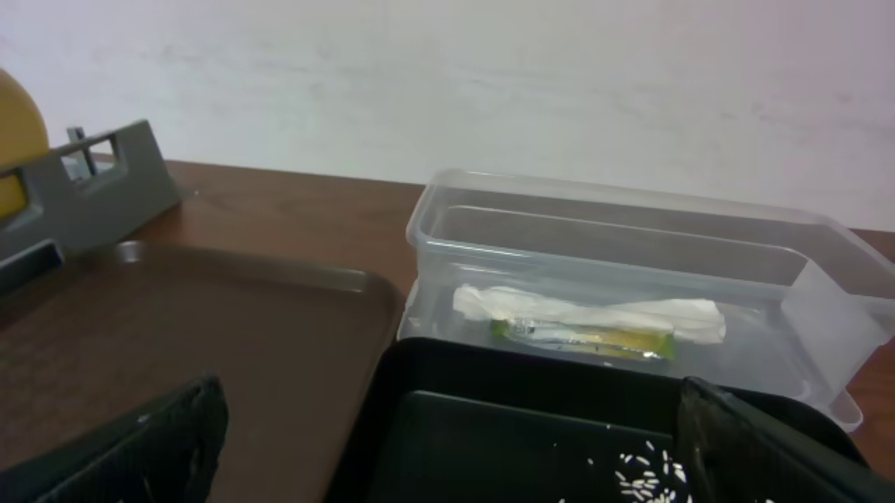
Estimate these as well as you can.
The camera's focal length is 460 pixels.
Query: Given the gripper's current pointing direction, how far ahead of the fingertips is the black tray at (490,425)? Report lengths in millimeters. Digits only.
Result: 146
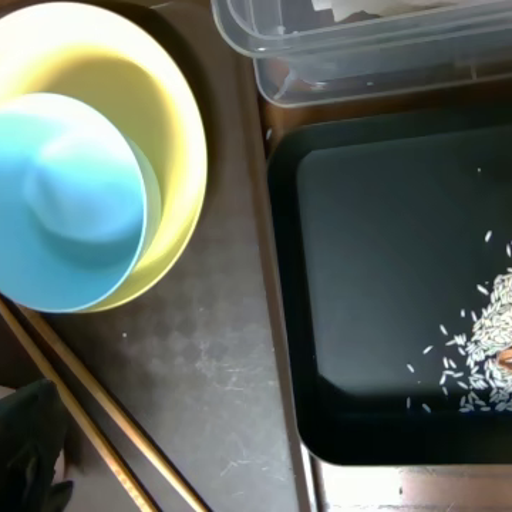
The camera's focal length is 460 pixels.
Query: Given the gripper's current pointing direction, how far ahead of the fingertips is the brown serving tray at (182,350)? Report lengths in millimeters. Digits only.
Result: 178
